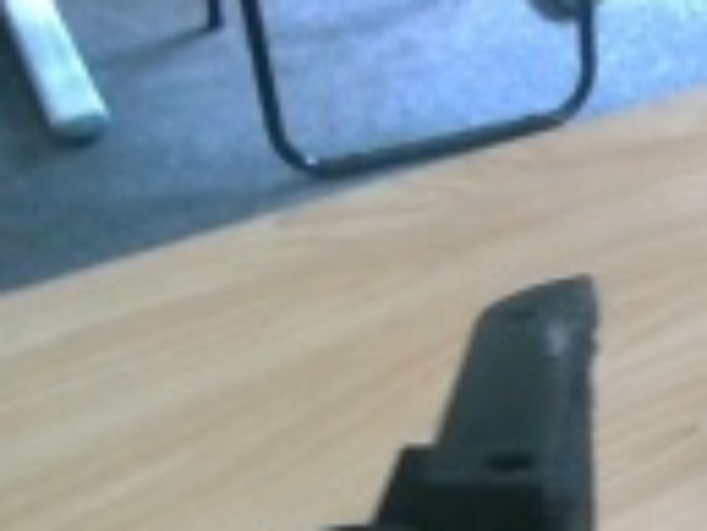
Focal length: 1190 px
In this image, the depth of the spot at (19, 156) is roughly 162.4 cm.
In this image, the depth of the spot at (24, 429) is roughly 46.3 cm.
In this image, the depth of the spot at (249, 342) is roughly 48.8 cm.
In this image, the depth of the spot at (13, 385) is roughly 48.1 cm.
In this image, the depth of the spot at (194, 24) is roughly 183.3 cm.
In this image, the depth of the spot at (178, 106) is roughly 168.0 cm.
